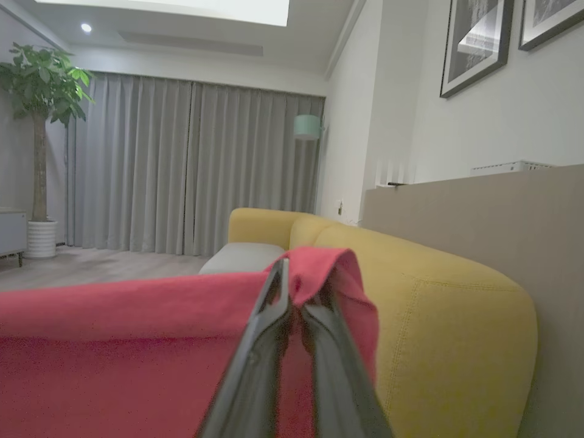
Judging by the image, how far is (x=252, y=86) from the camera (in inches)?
138.87

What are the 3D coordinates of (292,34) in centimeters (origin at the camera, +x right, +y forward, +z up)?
(1.0, 296.0, 173.7)

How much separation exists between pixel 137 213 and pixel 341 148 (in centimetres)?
250.1

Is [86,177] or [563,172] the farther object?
[86,177]

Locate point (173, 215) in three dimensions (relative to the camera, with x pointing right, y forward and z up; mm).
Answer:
(-1400, 3574, 42)

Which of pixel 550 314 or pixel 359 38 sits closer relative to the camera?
pixel 550 314

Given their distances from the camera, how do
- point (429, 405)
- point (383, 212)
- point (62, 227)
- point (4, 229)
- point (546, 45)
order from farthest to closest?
1. point (62, 227)
2. point (4, 229)
3. point (383, 212)
4. point (546, 45)
5. point (429, 405)

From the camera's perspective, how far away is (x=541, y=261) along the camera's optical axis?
59.0cm

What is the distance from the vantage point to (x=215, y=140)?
11.725 feet

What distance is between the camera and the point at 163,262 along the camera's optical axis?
3.137 metres

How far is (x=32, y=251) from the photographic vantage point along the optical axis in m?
2.698

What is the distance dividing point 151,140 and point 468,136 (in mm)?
3289

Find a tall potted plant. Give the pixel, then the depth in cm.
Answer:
(41, 85), 262.2 cm

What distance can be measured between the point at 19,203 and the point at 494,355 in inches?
146.09

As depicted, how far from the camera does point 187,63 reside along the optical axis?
346.4 centimetres

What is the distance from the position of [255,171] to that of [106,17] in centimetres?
199.3

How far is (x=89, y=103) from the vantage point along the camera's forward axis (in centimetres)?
340.3

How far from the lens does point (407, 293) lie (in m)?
0.550
